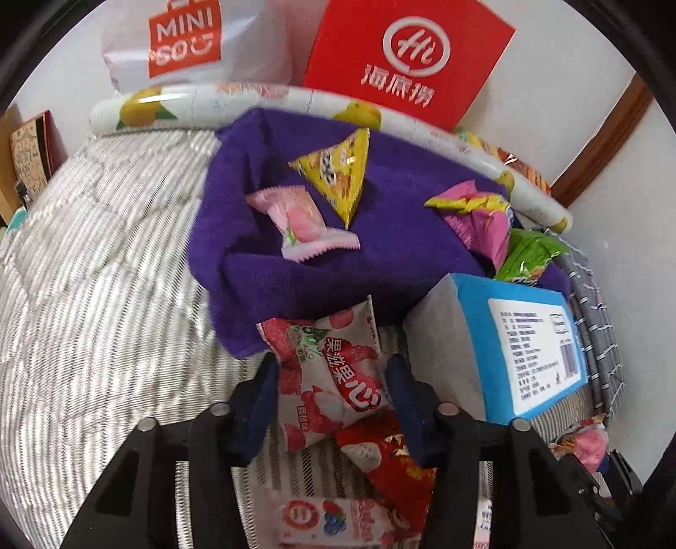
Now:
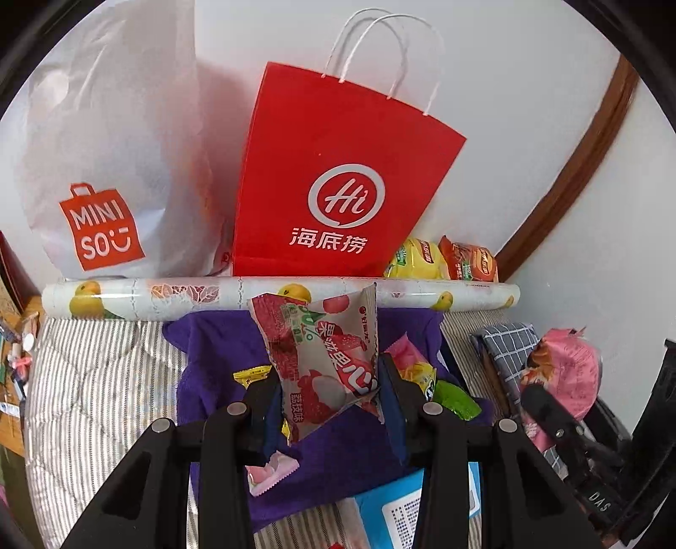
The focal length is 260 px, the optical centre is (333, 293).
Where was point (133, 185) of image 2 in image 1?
out of view
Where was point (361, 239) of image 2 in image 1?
[429, 89]
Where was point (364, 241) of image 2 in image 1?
[431, 92]
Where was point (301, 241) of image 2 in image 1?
[372, 81]
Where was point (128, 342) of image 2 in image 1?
[172, 143]
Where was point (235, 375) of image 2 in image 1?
[291, 163]
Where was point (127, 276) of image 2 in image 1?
[194, 80]
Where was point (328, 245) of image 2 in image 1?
[397, 91]
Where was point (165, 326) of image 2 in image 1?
[218, 132]
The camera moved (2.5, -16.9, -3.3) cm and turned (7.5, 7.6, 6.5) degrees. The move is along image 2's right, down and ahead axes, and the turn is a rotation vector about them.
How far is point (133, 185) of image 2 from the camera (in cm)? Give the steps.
Same point in image 1: out of view, so can't triangulate
Depth by eye ≈ 15.5 cm
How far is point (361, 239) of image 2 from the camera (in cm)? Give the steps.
Same point in image 1: (429, 89)
Lens distortion: too large to triangulate
Depth by eye ≈ 32.1 cm
